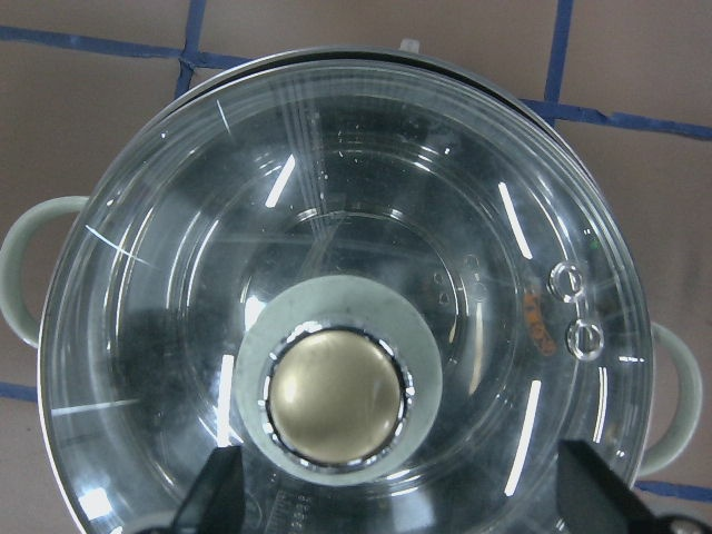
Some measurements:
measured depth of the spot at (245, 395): 16.1 centimeters
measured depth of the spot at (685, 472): 34.4 centimeters
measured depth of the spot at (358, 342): 14.7 centimeters
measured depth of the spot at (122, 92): 34.3 centimeters
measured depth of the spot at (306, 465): 14.7 centimeters
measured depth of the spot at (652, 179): 34.0 centimeters
